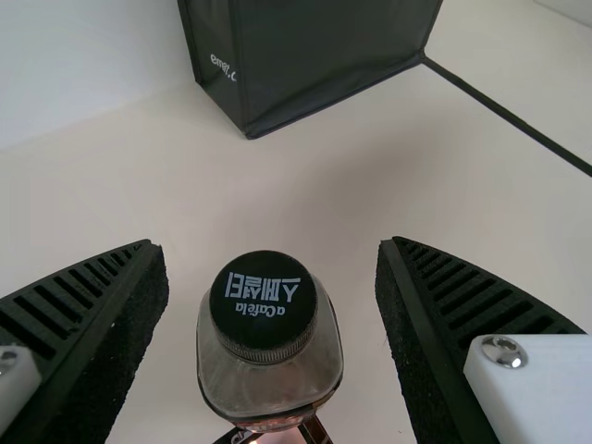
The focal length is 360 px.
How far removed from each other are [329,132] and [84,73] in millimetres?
275

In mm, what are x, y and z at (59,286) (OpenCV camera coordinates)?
(-61, 18, 93)

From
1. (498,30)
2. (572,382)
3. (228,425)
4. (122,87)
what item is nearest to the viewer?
(572,382)

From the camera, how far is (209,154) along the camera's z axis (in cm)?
39.4

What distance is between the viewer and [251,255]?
5.39 inches

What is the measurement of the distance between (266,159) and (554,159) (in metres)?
0.323

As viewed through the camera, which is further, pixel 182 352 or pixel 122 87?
pixel 122 87

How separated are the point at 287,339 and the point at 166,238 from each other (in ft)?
0.802

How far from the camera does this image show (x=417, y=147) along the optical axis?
40.8 cm

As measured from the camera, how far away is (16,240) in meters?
0.328

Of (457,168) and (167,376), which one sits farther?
(457,168)

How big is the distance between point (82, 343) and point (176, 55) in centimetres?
42.5

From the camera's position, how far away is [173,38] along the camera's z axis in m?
0.411

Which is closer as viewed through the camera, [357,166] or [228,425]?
[228,425]

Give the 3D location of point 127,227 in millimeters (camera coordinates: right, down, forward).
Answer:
(-160, 10, 340)

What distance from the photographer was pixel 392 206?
14.20 inches

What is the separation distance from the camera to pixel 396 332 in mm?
99

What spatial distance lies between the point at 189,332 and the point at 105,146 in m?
0.237

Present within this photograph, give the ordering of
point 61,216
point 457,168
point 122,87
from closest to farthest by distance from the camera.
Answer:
point 61,216
point 457,168
point 122,87

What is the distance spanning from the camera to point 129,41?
1.272ft

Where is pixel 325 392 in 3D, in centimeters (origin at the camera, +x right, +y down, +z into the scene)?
(1.2, 7.3, 14.9)

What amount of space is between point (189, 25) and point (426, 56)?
0.326m

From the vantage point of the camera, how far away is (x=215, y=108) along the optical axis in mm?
436
